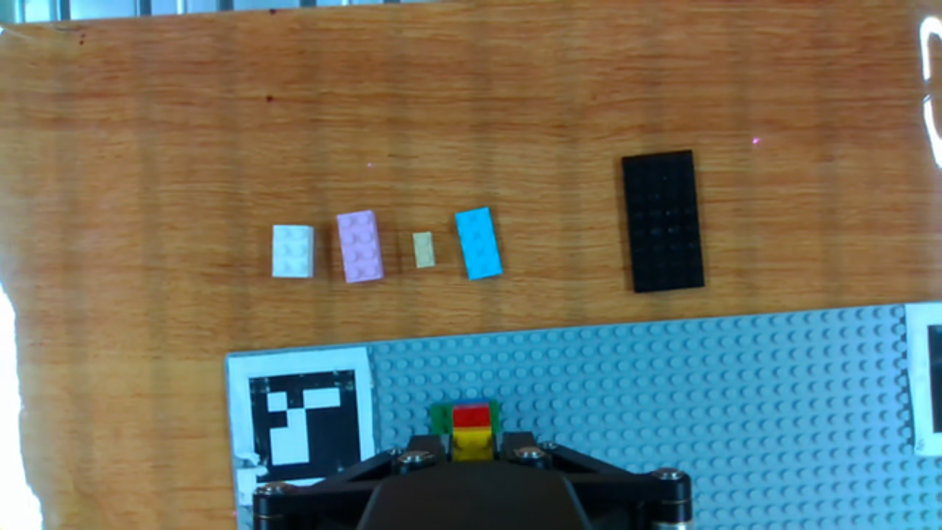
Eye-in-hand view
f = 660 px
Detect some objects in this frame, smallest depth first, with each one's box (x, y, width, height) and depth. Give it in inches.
- red toy brick: [452, 403, 40, 25], 11.1 in
- purple toy brick: [337, 211, 47, 72], 11.9 in
- white toy brick: [414, 233, 22, 35], 12.0 in
- white toy brick: [272, 225, 43, 53], 12.0 in
- black toy brick: [621, 150, 84, 143], 12.1 in
- green toy brick: [430, 403, 23, 33], 12.2 in
- blue-gray lego baseplate: [359, 305, 583, 225], 12.2 in
- blue toy brick: [456, 208, 47, 72], 12.2 in
- black white fiducial marker: [227, 347, 148, 159], 12.4 in

